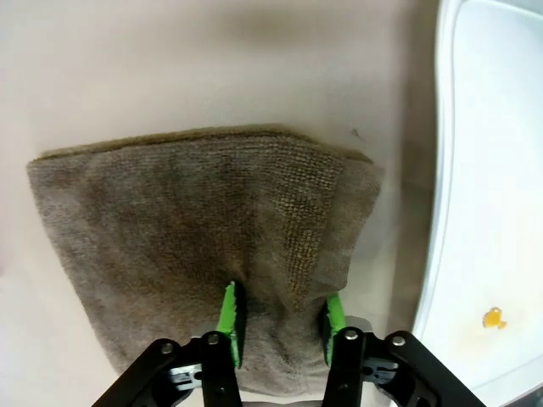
Is the spot at (310, 41) set back farther from the camera than the spot at (155, 283)?
no
the spot at (65, 82) further than 3 inches from cam
yes
Give the 3D distance separating the spot at (111, 176) and the spot at (65, 82). Give it in inches.
2.0 inches
Looking at this photo, what's the depth of the spot at (111, 176)? Give it in inches.
5.0 inches
